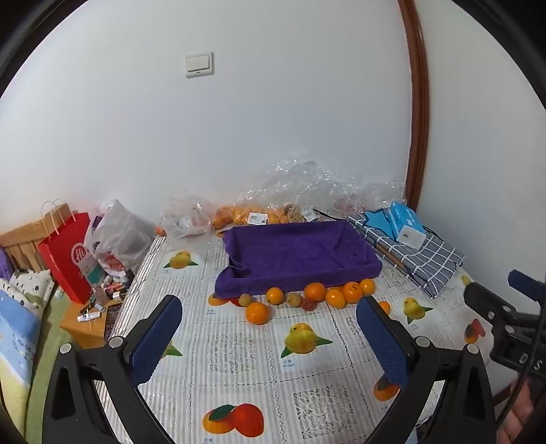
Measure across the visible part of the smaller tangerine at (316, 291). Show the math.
Physical size ~ 4.0 cm
Endpoints: (305, 286), (325, 295)
Apparent size = sqrt((325 - 305)**2 + (295 - 286)**2) = 22 px
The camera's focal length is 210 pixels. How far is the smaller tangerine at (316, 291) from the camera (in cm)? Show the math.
Distance = focal length * physical size / apparent size = 210 * 4.0 / 22 = 38.2 cm
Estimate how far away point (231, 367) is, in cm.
27.0
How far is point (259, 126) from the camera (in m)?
0.589
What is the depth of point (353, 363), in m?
0.264
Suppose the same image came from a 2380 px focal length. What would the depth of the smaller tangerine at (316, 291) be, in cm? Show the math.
Distance = focal length * physical size / apparent size = 2380 * 4.0 / 22 = 432.7 cm
